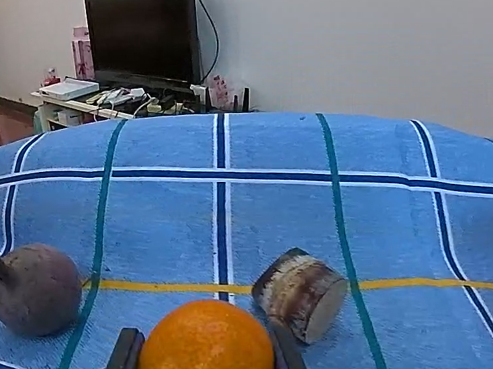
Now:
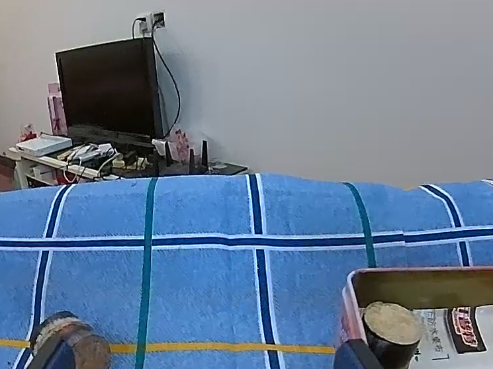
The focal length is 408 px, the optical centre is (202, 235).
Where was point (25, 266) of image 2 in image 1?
[197, 198]
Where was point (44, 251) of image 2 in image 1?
[219, 182]
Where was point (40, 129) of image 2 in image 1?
[64, 73]
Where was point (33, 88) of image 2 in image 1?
[53, 34]
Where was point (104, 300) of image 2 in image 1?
[301, 236]
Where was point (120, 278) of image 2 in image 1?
[314, 214]
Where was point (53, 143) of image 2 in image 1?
[79, 88]
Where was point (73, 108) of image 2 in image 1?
[102, 52]
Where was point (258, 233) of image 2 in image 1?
[433, 176]
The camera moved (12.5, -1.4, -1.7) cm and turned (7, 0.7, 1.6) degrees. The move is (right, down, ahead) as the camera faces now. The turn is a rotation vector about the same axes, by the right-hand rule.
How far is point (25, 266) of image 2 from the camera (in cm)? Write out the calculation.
Same point in image 1: (197, 198)
Lens distortion: too large to triangulate
Depth by eye ≈ 28.1 cm
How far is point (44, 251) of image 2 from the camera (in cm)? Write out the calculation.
Same point in image 1: (219, 182)
Lens distortion: too large to triangulate
Depth by eye ≈ 28.7 cm
